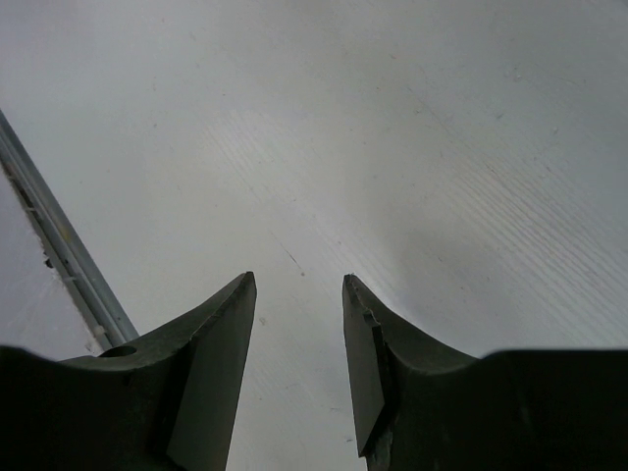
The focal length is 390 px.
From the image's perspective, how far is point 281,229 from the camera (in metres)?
0.278

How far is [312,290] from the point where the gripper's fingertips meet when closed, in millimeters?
120

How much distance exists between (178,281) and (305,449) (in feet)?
0.532

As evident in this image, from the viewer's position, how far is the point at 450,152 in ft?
0.766

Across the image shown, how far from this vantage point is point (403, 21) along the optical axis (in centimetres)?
24.5

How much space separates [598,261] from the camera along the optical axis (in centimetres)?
20.4

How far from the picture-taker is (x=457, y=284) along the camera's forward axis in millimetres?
231

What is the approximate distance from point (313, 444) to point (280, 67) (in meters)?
0.271

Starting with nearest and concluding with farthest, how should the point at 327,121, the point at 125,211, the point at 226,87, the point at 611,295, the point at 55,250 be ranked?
1. the point at 611,295
2. the point at 327,121
3. the point at 226,87
4. the point at 125,211
5. the point at 55,250

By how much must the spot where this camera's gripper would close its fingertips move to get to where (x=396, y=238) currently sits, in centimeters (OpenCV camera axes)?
(5.9, -1.8, 9.6)

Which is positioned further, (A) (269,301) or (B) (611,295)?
(A) (269,301)

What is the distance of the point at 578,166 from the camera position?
0.681 ft

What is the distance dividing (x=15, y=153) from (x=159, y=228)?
224 millimetres

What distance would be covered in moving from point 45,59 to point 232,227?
0.285 metres

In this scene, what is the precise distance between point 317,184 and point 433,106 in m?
0.090

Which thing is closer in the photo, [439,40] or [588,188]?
[588,188]

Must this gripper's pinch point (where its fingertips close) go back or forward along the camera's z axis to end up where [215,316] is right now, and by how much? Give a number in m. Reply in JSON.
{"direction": "back", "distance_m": 0.051}

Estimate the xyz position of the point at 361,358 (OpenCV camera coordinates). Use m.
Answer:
(0.012, 0.030, 0.099)

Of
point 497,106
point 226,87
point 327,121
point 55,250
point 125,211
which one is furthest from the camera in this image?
point 55,250

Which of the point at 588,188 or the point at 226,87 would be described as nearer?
the point at 588,188

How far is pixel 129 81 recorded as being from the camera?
1.110ft

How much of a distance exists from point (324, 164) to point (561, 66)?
5.84 inches

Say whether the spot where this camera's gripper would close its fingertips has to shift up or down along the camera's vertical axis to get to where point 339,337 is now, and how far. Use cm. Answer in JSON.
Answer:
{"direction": "down", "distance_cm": 4.8}

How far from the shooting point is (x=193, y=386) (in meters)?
0.076

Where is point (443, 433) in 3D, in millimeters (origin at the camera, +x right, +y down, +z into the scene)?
(17, 25, 49)

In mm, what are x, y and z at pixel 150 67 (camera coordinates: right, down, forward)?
(-141, -150, 329)

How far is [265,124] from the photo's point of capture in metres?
0.284
